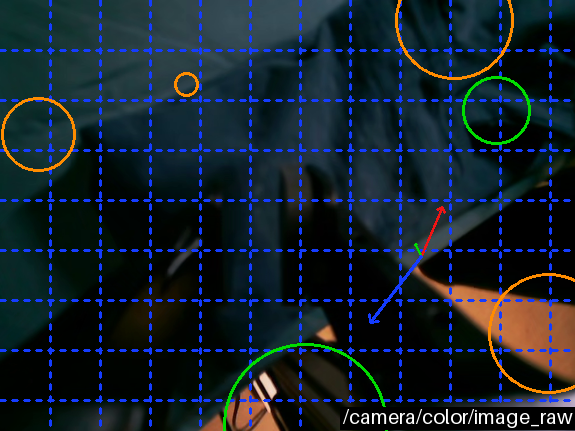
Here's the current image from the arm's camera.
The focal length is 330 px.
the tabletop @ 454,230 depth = 230 millimeters
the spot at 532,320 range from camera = 1293 millimeters
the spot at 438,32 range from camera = 207 millimeters
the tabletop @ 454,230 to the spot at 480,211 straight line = 29 millimeters
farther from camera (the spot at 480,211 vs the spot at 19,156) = the spot at 480,211
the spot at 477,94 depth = 228 millimeters
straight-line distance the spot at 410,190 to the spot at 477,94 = 92 millimeters
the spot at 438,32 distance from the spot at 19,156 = 243 millimeters
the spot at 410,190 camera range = 199 millimeters
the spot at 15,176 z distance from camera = 146 millimeters
